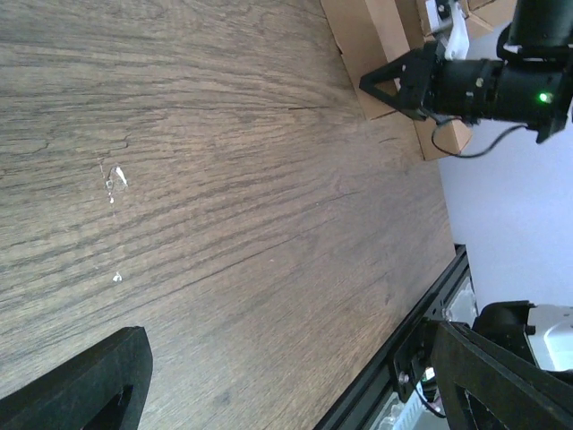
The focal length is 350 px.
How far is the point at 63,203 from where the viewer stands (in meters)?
0.194

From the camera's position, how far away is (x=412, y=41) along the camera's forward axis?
0.518 m

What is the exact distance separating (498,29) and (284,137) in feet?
1.720

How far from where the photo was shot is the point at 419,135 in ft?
2.008

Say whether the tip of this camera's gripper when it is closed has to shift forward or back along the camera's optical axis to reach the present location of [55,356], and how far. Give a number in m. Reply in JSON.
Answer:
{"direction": "forward", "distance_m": 0.088}

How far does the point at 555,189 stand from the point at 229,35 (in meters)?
0.629

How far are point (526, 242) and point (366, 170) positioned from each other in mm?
434

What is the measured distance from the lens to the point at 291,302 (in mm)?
325

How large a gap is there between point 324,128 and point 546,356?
1.162ft

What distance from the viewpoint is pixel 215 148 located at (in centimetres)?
27.9

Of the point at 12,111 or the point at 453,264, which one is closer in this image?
the point at 12,111

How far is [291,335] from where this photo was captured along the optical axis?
0.320 metres

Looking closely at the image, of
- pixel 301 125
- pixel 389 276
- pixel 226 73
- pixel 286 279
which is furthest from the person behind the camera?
pixel 389 276

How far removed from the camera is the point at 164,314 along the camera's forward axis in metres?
0.231

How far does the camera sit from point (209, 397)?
9.82 inches

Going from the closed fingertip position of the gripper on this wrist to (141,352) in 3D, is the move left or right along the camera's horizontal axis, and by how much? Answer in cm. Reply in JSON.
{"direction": "left", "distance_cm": 4.0}

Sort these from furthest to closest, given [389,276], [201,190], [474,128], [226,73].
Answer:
[474,128] → [389,276] → [226,73] → [201,190]

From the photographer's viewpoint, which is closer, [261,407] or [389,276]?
[261,407]

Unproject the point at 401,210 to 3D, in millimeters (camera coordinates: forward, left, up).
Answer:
(530, -168, 11)

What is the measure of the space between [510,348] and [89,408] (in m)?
0.464

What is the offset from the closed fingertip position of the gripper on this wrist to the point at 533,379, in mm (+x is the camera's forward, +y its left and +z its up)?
(-32, -43, 5)

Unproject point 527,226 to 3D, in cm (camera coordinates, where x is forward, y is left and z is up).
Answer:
(66.7, -45.6, -1.6)

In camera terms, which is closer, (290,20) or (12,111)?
(12,111)

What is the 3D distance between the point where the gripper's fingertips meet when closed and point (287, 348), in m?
0.235

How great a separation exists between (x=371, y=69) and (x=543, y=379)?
443mm

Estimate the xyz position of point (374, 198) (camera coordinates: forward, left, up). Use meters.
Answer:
(0.469, -0.113, 0.026)

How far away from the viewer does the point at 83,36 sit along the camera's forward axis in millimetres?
212
